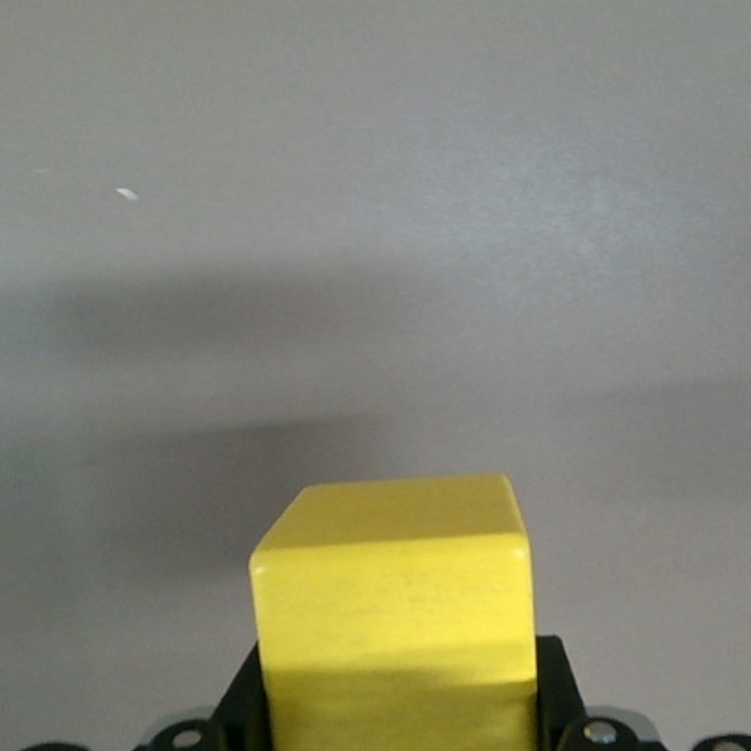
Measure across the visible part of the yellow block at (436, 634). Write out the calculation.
Real size ~ 5.0 cm
Edge pixels: (261, 645), (534, 628)
Size in pixels = sqrt((534 - 261)**2 + (645 - 628)**2) = 274 px
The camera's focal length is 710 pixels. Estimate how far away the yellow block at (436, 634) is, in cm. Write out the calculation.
Distance from the camera = focal length * real size / size in pixels = 710 * 5.0 / 274 = 13.0 cm
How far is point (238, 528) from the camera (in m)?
0.302
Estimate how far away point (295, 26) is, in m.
0.266
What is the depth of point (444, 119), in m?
0.278
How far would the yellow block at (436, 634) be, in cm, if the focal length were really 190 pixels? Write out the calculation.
Distance from the camera = focal length * real size / size in pixels = 190 * 5.0 / 274 = 3.5 cm
